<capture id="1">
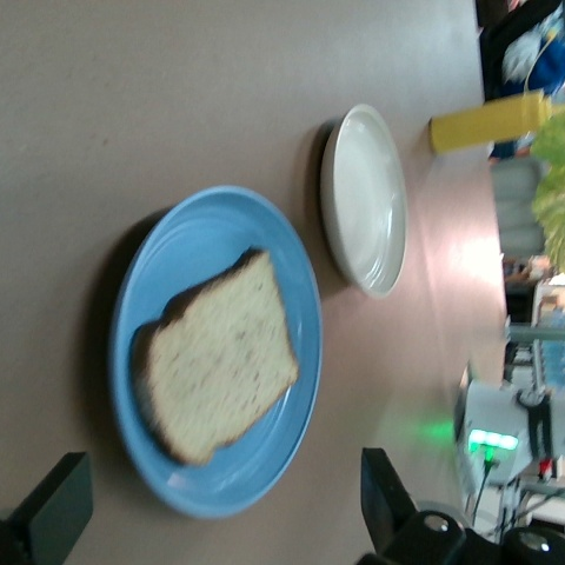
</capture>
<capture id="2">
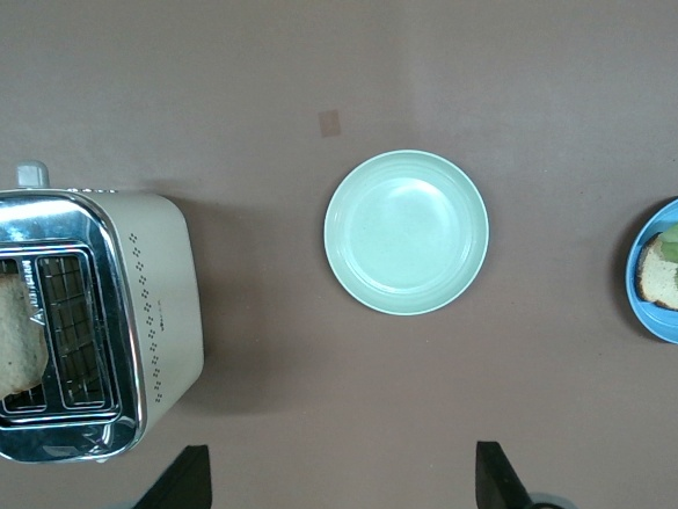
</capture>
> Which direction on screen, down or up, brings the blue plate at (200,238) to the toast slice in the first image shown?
Down.
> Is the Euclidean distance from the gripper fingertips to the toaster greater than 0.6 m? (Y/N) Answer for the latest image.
N.
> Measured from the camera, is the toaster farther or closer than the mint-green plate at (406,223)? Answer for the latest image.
Closer.
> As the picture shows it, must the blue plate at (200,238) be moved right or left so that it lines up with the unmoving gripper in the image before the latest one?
Right.
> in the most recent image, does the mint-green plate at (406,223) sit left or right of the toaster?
Right.
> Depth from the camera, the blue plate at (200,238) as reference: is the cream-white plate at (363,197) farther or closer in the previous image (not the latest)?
Farther.
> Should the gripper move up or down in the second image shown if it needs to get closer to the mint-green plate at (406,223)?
Up.
